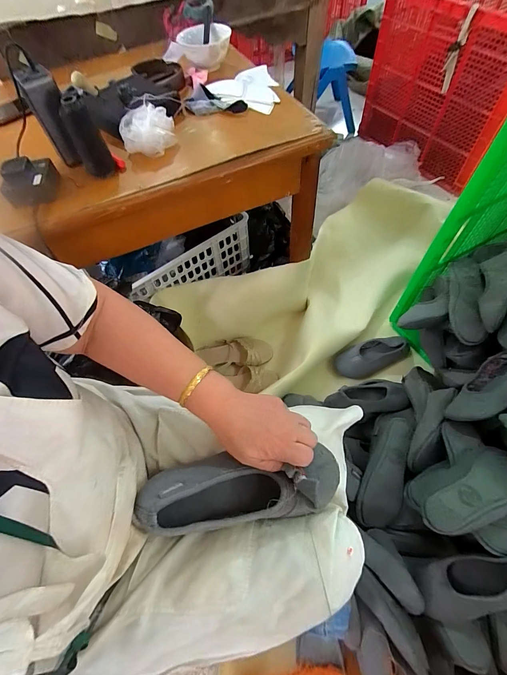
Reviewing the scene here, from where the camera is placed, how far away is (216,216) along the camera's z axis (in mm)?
613

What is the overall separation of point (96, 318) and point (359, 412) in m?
0.389

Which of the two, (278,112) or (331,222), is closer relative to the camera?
(278,112)

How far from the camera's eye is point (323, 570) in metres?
0.336

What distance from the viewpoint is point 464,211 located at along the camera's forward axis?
25.42 inches

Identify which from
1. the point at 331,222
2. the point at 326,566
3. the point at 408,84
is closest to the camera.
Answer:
the point at 326,566

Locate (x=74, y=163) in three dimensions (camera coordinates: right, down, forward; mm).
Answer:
(-318, -310, 553)

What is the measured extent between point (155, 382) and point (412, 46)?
1.634 metres

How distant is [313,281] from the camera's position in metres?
1.060

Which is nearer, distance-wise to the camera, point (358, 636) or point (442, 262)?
point (358, 636)

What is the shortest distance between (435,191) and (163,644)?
1.659 metres

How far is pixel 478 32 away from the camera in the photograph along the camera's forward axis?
96.4 centimetres

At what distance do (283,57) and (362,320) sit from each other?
1.736 meters

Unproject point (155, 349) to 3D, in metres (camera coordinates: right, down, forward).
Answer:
(-0.114, 0.014, 0.363)

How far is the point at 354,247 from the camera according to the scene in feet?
3.587

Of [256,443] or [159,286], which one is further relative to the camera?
[159,286]

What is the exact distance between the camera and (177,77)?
703mm

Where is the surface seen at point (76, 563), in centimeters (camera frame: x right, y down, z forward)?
(-15.0, 19.2, 26.4)

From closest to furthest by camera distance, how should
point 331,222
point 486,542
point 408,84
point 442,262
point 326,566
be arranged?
point 326,566 < point 486,542 < point 442,262 < point 331,222 < point 408,84

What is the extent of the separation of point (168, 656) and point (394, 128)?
1.781 meters

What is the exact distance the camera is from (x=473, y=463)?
1.946ft

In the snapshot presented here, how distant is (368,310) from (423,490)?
21.79 inches

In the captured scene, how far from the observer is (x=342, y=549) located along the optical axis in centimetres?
35.9
